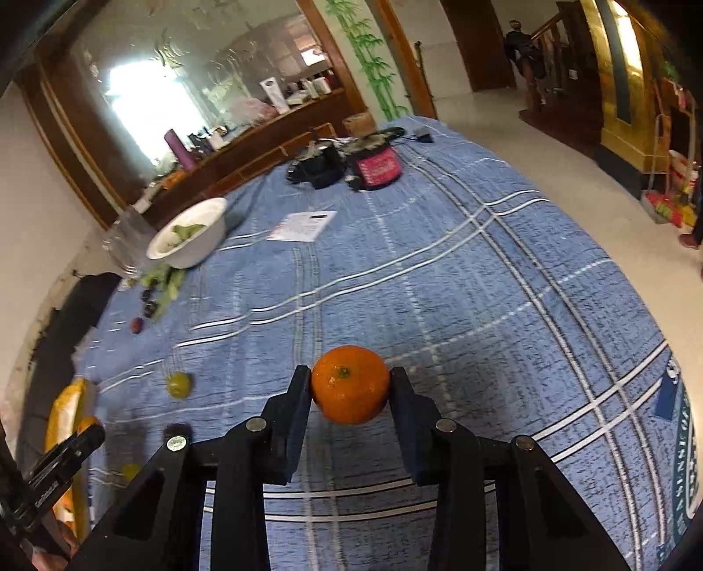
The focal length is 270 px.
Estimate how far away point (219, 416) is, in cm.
18.0
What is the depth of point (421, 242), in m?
0.208
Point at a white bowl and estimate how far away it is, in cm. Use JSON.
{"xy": [208, 213], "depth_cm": 39.1}
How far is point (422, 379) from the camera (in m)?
0.142
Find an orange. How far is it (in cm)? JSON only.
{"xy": [350, 377], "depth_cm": 10.1}
